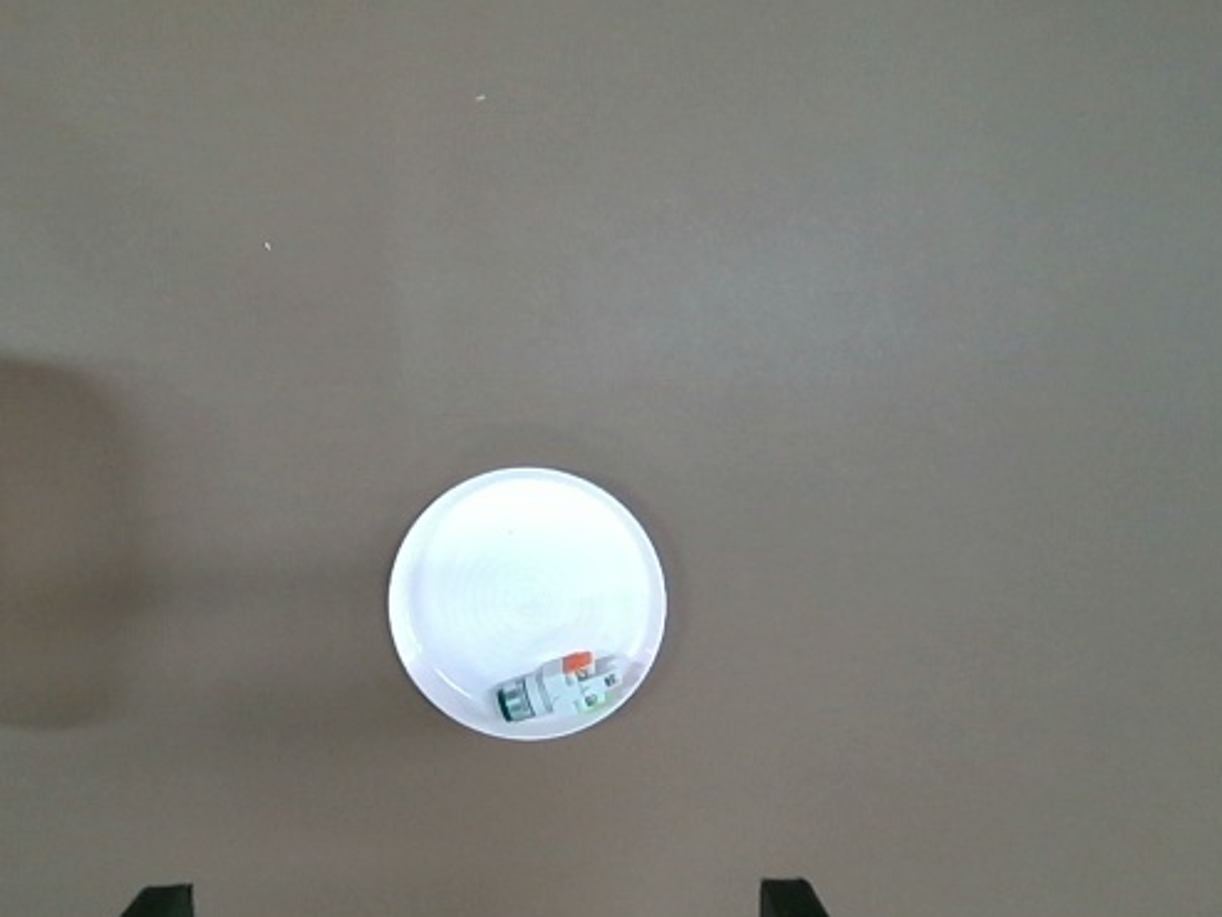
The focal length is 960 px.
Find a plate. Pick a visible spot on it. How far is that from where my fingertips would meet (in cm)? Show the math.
Where the fingertips would meet: pixel (477, 900), depth ≈ 16.4 cm
Plate: pixel (526, 571), depth ≈ 65.2 cm
Ahead = object depth − fingertip depth = 65.2 − 16.4 = 48.8 cm
Right of the fingertips ≈ 0.1 cm
Down from the fingertips ≈ -4.6 cm
Distance = √(ahead² + right² + down²) = √(48.8² + 0.1² + (-4.6)²) = 49.0 cm
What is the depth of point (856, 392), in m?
0.632
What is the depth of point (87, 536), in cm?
66.0
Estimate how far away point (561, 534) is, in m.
0.647
